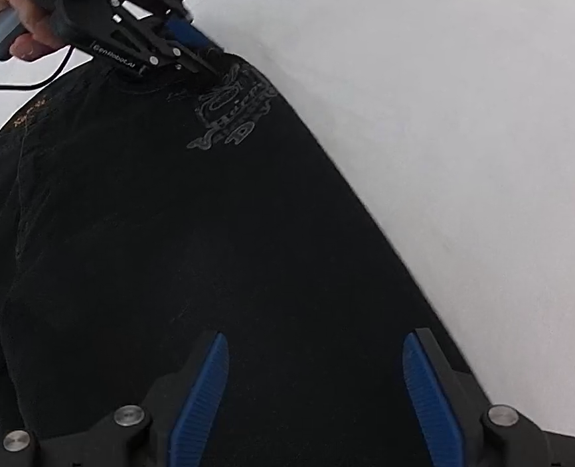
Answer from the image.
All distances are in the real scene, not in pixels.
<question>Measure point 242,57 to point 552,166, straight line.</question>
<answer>0.262 m</answer>
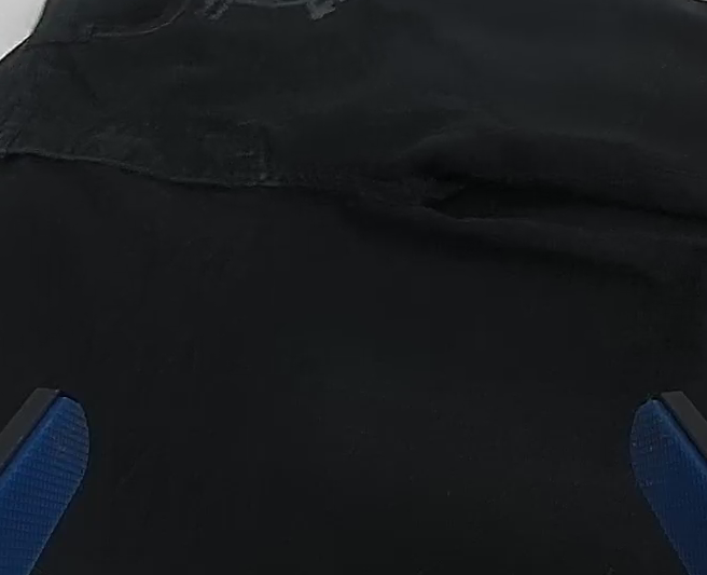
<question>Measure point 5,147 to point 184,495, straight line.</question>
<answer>0.251 m</answer>
